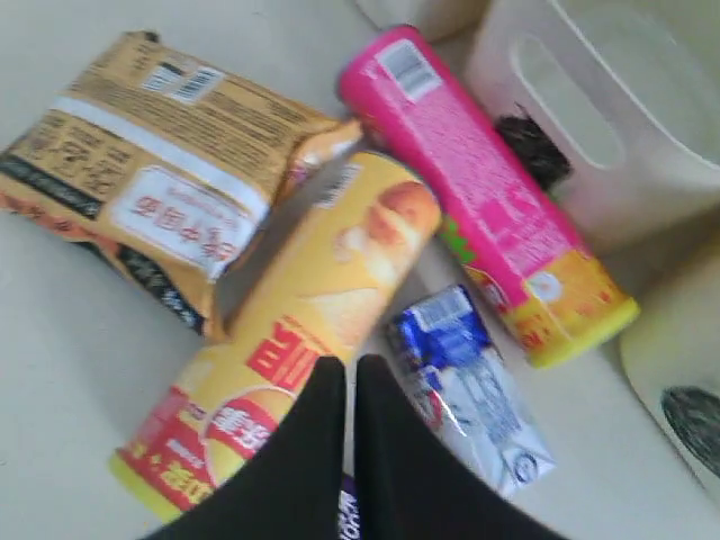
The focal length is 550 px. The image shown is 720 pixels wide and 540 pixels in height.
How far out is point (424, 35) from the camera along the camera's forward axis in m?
0.400

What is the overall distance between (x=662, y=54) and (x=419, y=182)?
30.4 centimetres

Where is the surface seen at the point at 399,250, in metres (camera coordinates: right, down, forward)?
(0.022, 0.002, 0.286)

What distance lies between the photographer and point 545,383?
36.1 cm

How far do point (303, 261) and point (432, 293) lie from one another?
0.114 metres

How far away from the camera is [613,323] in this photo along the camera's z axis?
0.306 meters

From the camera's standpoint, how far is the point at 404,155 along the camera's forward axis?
1.107 feet

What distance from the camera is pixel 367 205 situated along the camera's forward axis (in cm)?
29.1

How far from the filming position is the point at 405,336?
0.307 m

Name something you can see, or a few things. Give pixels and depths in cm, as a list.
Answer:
- pink tube (483, 190): 32.2 cm
- blue packet (466, 381): 29.8 cm
- yellow tube (303, 325): 26.9 cm

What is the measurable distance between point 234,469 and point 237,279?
0.120 m

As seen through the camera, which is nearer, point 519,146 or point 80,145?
point 80,145

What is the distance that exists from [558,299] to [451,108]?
127 mm

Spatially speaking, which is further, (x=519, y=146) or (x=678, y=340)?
(x=519, y=146)

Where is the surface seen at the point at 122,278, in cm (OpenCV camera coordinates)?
(-13.7, 1.9, 32.4)

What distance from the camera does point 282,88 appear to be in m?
0.389

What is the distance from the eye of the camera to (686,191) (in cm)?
27.1

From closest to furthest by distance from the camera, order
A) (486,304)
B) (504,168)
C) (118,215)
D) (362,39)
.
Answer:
(118,215) < (504,168) < (486,304) < (362,39)
